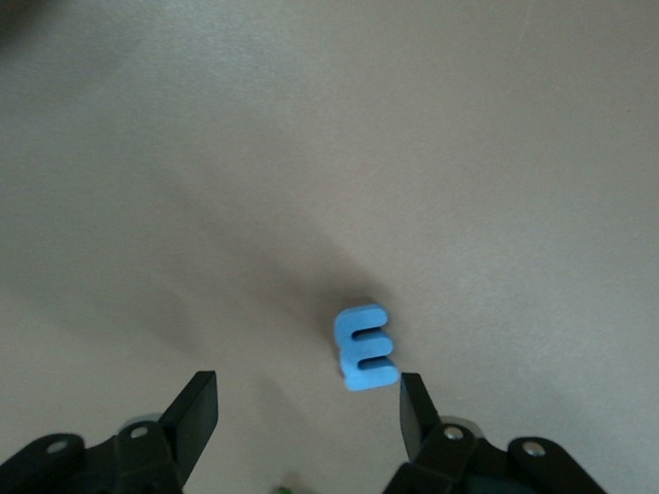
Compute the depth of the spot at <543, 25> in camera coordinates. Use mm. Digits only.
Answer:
160
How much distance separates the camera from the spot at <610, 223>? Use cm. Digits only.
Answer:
17.2
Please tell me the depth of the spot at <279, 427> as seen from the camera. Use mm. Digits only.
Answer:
188
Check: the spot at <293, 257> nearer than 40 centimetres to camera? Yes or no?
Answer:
Yes
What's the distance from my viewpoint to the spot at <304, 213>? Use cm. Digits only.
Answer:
17.3
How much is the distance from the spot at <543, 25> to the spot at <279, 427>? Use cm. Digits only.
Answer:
20.9
